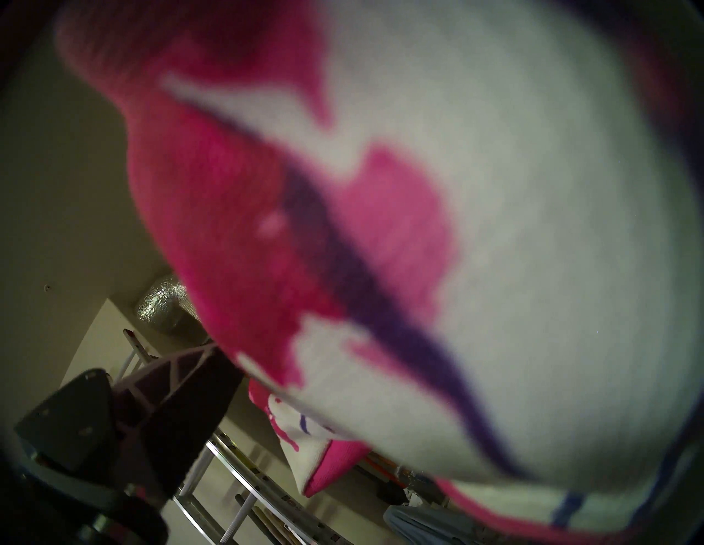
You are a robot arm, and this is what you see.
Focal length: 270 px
Where along the depth axis is point (x=107, y=298), counting from the camera?
A: 0.83 metres B: 1.77 metres C: 3.78 metres

B

Depth estimate for point (x=246, y=417), please.
A: 2.99 metres B: 1.51 metres C: 5.96 metres D: 0.76 metres

B

I'd like the distance from the camera to point (x=345, y=516).
A: 1.07 metres B: 0.75 metres

A

Out of point (x=96, y=176) and point (x=104, y=280), which is closer in?
A: point (x=104, y=280) B: point (x=96, y=176)

B

How much distance separates the camera from point (x=99, y=242)?
A: 0.18 metres B: 1.58 metres C: 0.37 metres D: 0.77 metres

B

how far is point (x=359, y=490) from point (x=345, y=516) in real life
A: 0.27 metres B: 1.03 metres C: 2.02 metres D: 0.52 metres

A

what depth is point (x=359, y=490) at
A: 0.71 metres B: 1.32 metres

B

